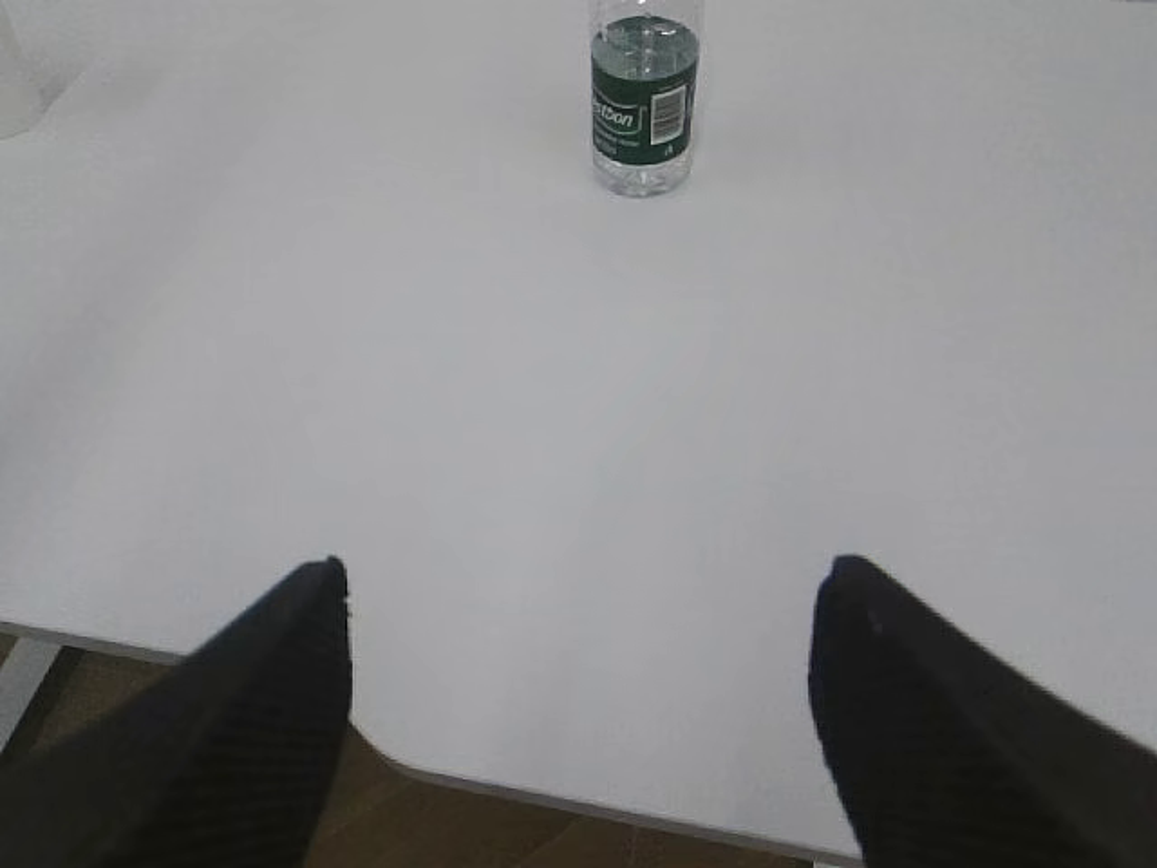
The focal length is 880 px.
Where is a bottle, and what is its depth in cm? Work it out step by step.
Position in the image: (642, 102)
Endpoints: (592, 98), (695, 98)
Apparent size = 695 - 592 = 103 px
True size ≈ 5.6 cm
Depth = focal length * true size / apparent size = 880 * 5.6 / 103 = 47.8 cm
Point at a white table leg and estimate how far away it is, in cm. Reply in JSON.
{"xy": [24, 688], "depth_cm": 106.8}
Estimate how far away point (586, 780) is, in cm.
32.5
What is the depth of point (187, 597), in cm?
37.4
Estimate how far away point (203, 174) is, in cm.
54.7
